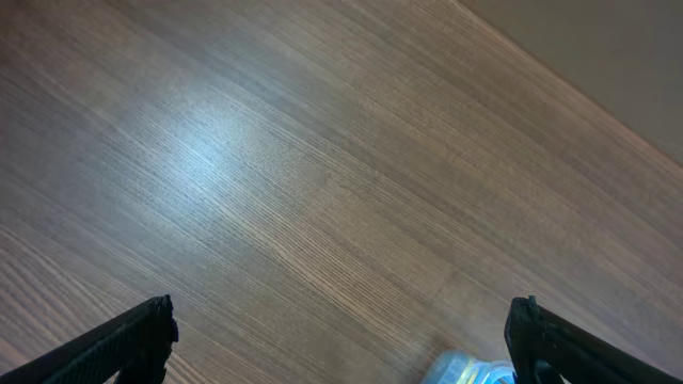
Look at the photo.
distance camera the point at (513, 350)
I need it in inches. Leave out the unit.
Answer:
3.6
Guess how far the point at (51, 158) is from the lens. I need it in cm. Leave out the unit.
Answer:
33.7
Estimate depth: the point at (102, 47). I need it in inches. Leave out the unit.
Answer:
14.5
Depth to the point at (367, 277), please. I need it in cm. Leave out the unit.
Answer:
35.4
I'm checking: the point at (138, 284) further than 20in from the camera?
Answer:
no
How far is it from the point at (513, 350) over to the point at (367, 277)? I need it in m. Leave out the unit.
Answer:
0.267
